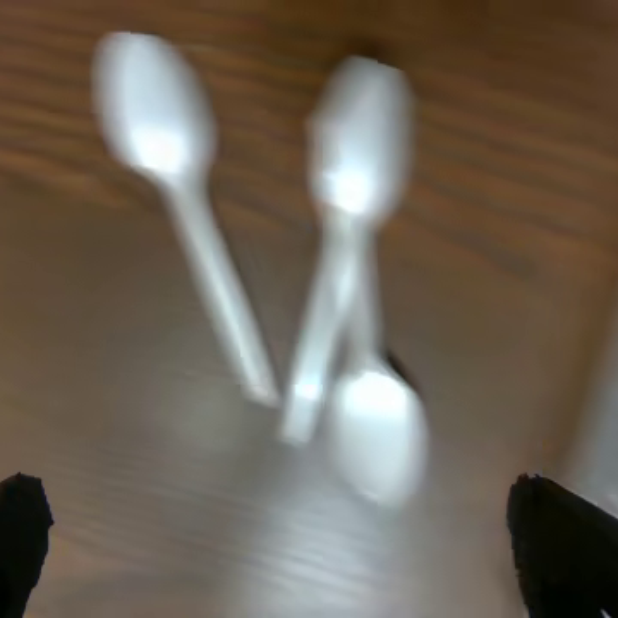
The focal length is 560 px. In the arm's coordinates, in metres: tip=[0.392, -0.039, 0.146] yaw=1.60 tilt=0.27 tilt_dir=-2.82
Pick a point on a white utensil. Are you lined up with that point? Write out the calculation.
White utensil: at (151, 102)
Spot straight below the gripper: (297, 317)
Gap right in the image: about -0.062 m
Gap up in the image: about 0.090 m
Image right, in the arm's axes = (cos(yaw), sin(yaw)) = (cos(1.60), sin(1.60)) = (-0.029, 1.000)
Image up, in the arm's axes = (-sin(yaw), cos(yaw)) = (-1.000, -0.029)
Move = gap right * image right + gap up * image up = -0.062 * (-0.029, 1.000) + 0.090 * (-1.000, -0.029) = (-0.088, -0.065) m
Target = tip + move = (0.392, -0.039) + (-0.088, -0.065) = (0.304, -0.104) m
Distance to move = sqrt((-0.088)^2 + (-0.065)^2) = 0.109 m
Lined up (within 0.02 m)? 0.109 >= 0.02, so no
